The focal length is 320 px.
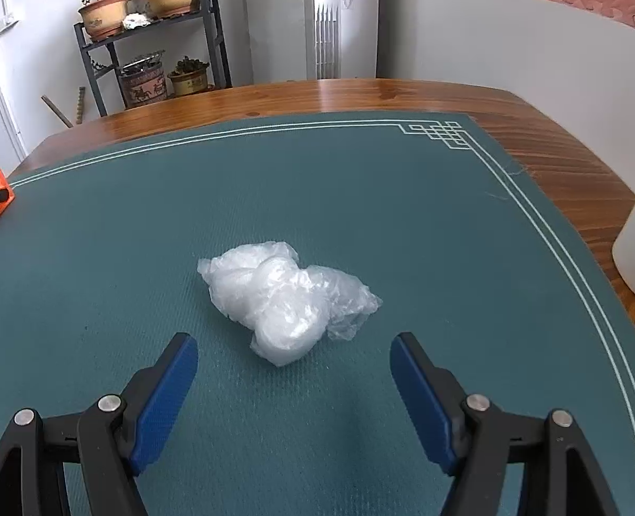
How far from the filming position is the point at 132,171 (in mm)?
299

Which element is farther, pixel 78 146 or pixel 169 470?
pixel 78 146

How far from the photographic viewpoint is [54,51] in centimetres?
104.7

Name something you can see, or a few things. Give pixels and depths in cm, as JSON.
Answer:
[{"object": "green mat", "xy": [352, 187], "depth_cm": 25.6}, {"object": "wooden table", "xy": [352, 96], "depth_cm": 42.7}, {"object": "crumpled plastic bag", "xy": [284, 296], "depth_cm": 13.9}]

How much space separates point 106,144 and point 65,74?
161.1 centimetres

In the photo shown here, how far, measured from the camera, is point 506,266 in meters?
0.193

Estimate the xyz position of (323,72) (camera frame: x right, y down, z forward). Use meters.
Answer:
(0.030, -0.652, 1.007)

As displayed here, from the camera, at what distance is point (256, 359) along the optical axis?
155mm

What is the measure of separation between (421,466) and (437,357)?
0.187ft

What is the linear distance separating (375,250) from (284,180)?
4.20 inches

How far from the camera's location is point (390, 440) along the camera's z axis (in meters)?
0.125

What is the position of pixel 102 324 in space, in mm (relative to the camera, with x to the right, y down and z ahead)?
(-134, 43, 166)

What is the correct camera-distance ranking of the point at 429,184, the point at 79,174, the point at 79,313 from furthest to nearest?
the point at 79,174 → the point at 429,184 → the point at 79,313

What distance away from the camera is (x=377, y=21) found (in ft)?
3.191

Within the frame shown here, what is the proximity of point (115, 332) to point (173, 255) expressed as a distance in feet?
0.226

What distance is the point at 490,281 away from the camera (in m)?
0.185

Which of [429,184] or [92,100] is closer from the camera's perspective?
[429,184]

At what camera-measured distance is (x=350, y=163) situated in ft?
0.929
